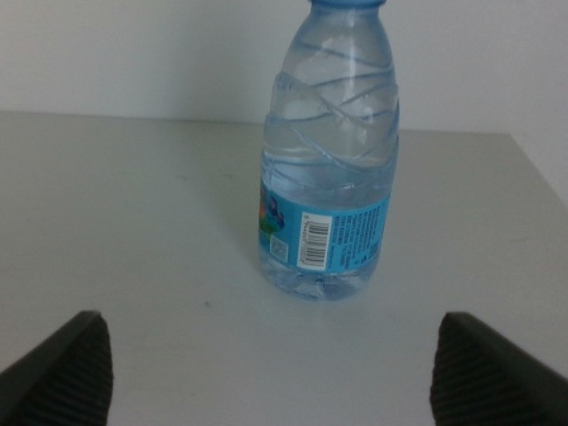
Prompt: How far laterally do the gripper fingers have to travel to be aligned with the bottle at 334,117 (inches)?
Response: 1.2 in to the right

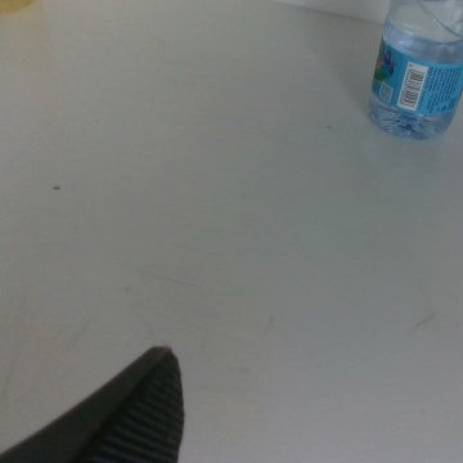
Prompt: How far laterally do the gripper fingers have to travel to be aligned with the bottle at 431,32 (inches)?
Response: 2.6 in to the right

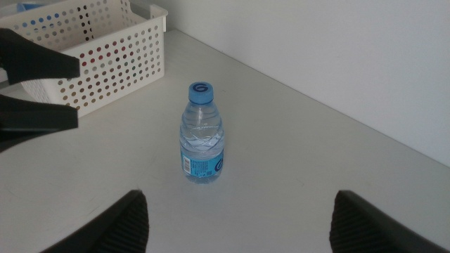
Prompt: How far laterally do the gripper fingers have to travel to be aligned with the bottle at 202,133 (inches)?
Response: 1.5 in to the left

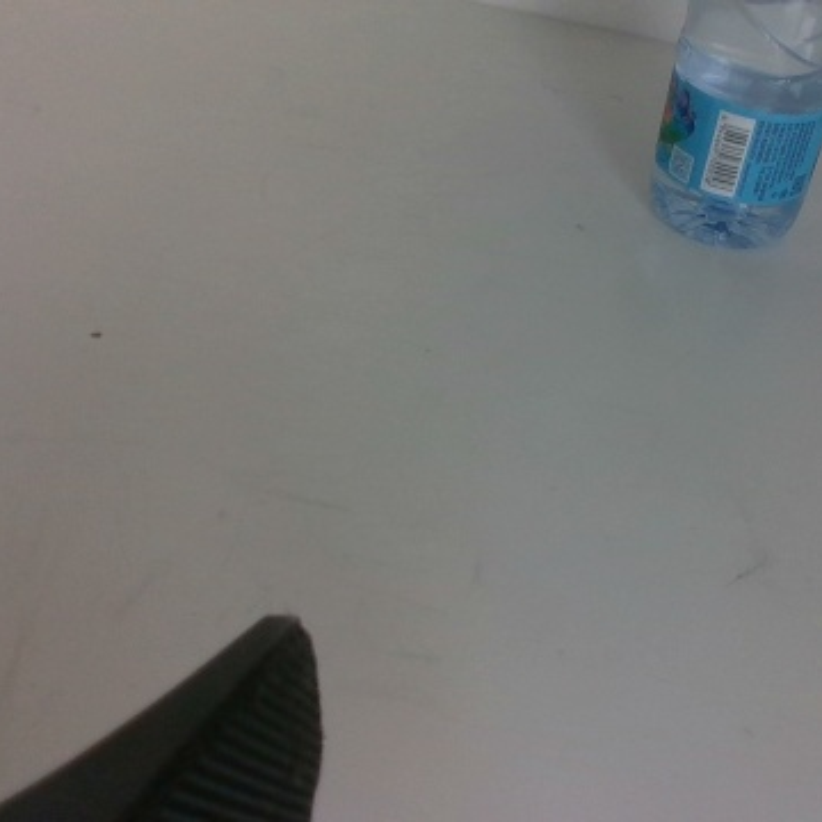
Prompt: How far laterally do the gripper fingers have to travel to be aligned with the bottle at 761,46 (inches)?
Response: 2.5 in to the right

